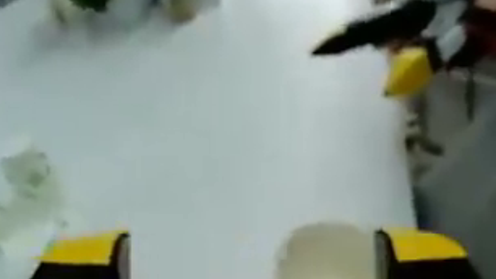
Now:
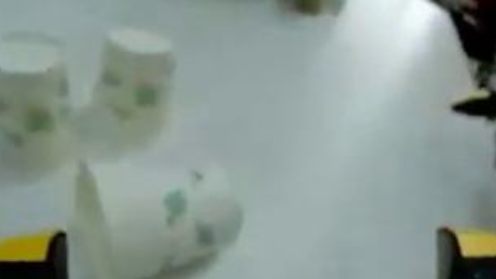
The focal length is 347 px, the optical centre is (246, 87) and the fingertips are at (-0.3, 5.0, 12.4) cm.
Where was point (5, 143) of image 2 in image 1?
out of view
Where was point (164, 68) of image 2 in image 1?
[37, 156]
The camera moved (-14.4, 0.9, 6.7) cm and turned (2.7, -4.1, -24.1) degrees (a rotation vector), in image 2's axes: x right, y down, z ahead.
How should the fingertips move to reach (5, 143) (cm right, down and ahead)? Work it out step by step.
In image 1: out of view, so can't triangulate
Depth by eye ≈ 19.4 cm
Right of the camera ≈ -16.6 cm
Down from the camera ≈ 3.9 cm
From the fingertips = (right, down, depth) − fingertips = (-16.6, 3.9, 19.4) − (-0.3, 5.0, 12.4) = (-16.3, -1.1, 7.0) cm
Would the fingertips close on that exact spot? no
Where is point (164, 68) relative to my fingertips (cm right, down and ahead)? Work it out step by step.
In image 1: (37, 156)
Lens distortion: too large to triangulate
Depth by eye ≈ 24.6 cm
Right of the camera = (x − centre x) × depth ÷ focal length = (164 − 246) × 24.6 ÷ 347 = -5.8 cm
Down from the camera = (y − centre y) × depth ÷ focal length = (68 − 87) × 24.6 ÷ 347 = -1.3 cm
From the fingertips = (right, down, depth) − fingertips = (-5.8, -1.3, 24.6) − (-0.3, 5.0, 12.4) = (-5.5, -6.3, 12.2) cm
Would the fingertips close on that exact spot? no
